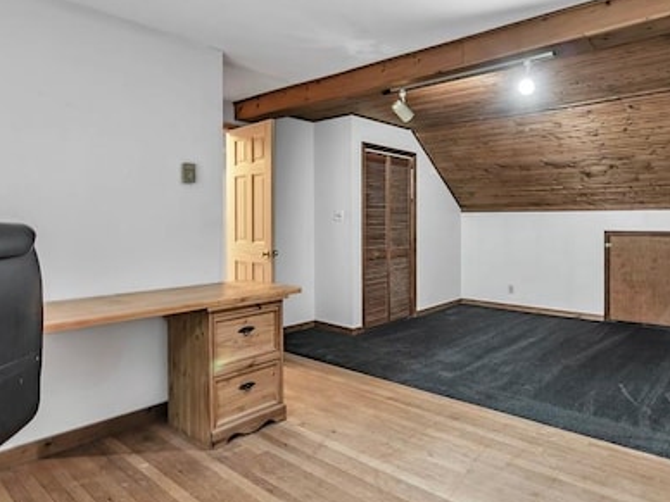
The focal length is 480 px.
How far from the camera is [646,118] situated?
3932mm

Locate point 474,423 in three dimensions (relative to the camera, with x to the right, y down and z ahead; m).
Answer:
(0.84, 1.02, 2.86)

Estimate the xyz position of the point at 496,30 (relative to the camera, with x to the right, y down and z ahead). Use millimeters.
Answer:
(1025, -1399, 2867)

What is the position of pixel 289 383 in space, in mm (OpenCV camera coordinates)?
(-320, 963, 3601)

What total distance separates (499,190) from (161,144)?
168 inches

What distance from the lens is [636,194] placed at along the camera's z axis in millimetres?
4954

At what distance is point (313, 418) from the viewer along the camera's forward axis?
3.01m

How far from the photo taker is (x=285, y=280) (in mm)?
5161

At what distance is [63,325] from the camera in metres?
2.06

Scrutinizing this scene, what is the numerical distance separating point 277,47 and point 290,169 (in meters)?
2.03

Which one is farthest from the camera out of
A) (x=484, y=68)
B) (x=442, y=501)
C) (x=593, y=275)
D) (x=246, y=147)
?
(x=593, y=275)

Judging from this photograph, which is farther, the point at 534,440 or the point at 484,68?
the point at 484,68

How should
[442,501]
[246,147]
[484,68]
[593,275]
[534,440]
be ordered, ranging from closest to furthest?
[442,501], [534,440], [484,68], [246,147], [593,275]

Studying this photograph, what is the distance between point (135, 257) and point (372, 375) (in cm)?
192

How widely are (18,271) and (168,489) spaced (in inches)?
49.0

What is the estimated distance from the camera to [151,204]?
298 cm

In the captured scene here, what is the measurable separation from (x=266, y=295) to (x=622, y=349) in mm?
3471

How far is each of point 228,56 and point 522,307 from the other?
472cm

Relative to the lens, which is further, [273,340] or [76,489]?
[273,340]

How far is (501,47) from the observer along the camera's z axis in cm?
286

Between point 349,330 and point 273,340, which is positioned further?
point 349,330

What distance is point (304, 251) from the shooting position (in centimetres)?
522

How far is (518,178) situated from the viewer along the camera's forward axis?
17.9 ft
